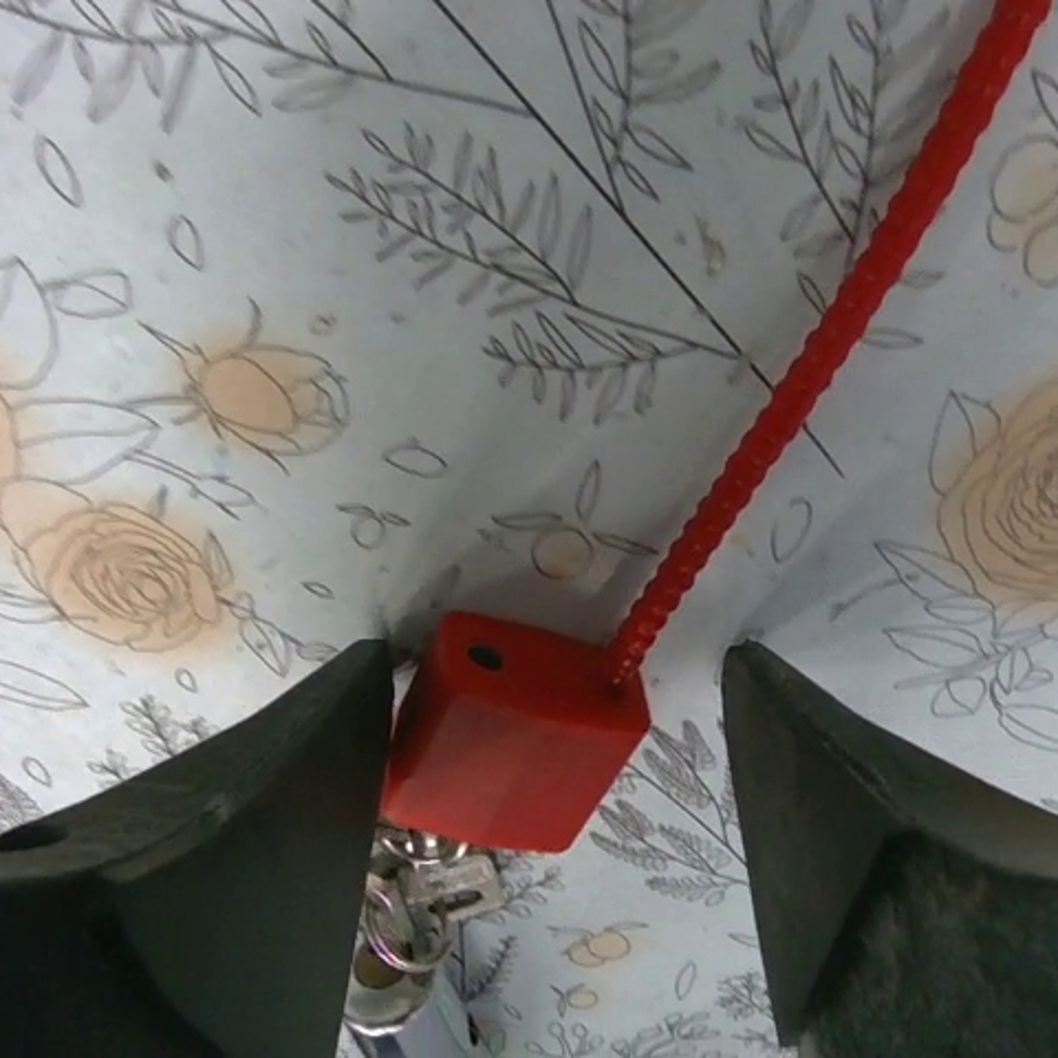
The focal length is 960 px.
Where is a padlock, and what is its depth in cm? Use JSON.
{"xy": [516, 737], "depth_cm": 13.7}
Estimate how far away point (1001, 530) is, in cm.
14.1
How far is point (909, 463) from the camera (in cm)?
13.4
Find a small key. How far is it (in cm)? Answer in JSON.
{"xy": [452, 887], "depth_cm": 17.9}
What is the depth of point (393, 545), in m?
0.139
